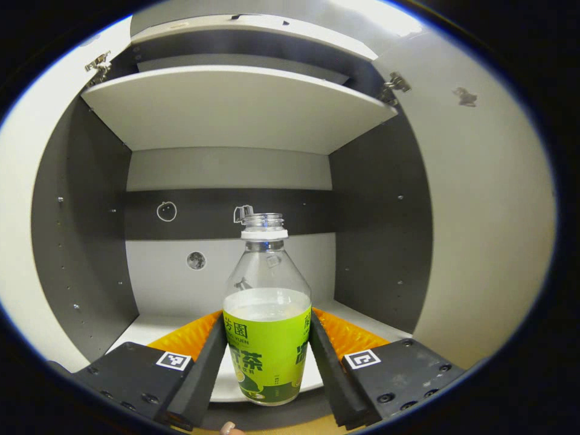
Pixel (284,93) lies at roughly 233 mm from the camera.
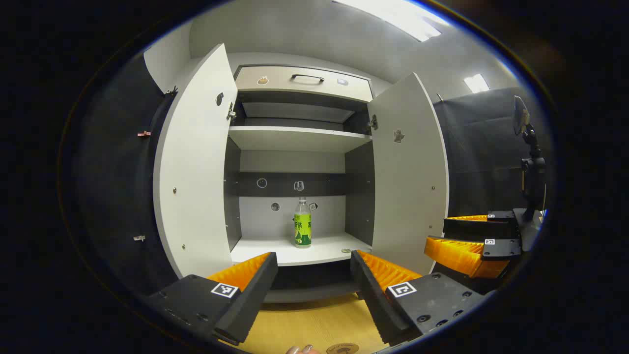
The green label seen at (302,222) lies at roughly 540 mm from the camera.
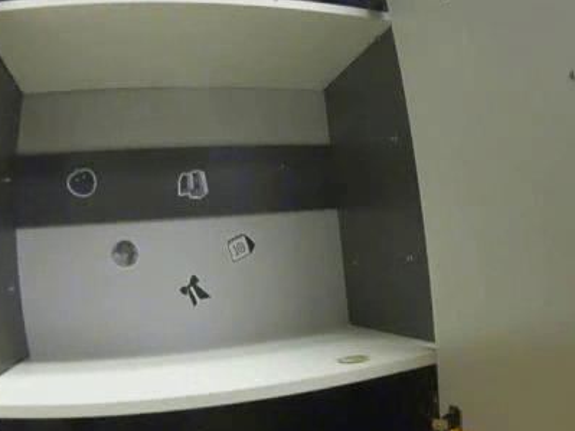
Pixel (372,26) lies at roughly 545 mm from the camera.
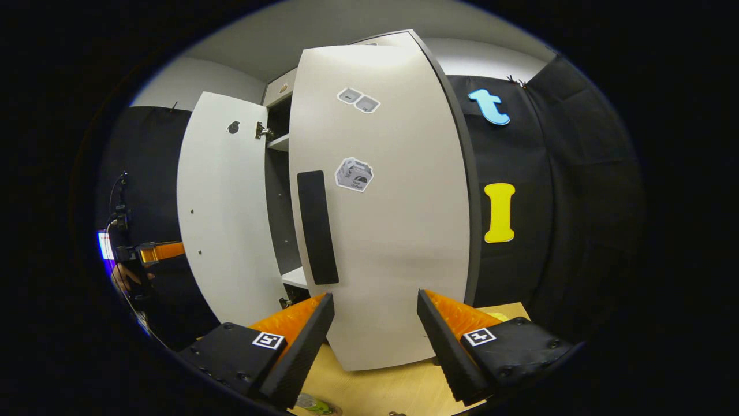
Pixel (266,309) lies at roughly 372 mm from the camera.
